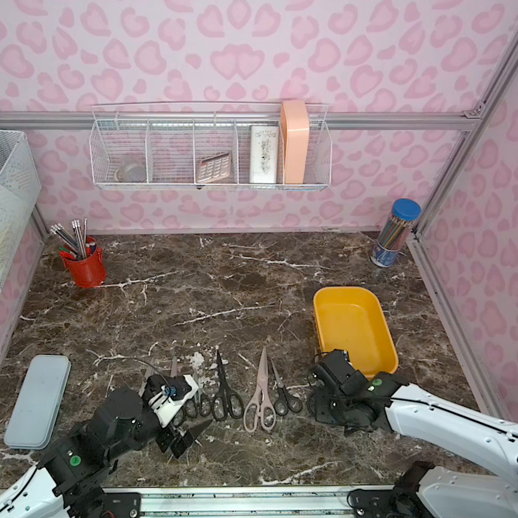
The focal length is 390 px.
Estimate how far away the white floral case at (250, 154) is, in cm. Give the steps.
Opposite edges: (250, 183), (251, 125)
Physical size ≈ 13.7 cm
Size in pixels = √((251 - 250)² + (183 - 125)²) = 58 px
Depth = focal length × physical size / size in pixels = 390 × 13.7 / 58 = 92.1 cm
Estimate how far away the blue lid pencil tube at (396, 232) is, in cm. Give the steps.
Opposite edges: (378, 267), (413, 198)
Physical size ≈ 21.9 cm
Size in pixels = √((413 - 378)² + (267 - 198)²) = 77 px
Depth = focal length × physical size / size in pixels = 390 × 21.9 / 77 = 110.9 cm
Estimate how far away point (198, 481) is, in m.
0.789
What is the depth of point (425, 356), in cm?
95.7
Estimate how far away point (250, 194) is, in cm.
118.0
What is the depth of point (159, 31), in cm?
84.6
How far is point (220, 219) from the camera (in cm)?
124.1
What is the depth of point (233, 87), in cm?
93.6
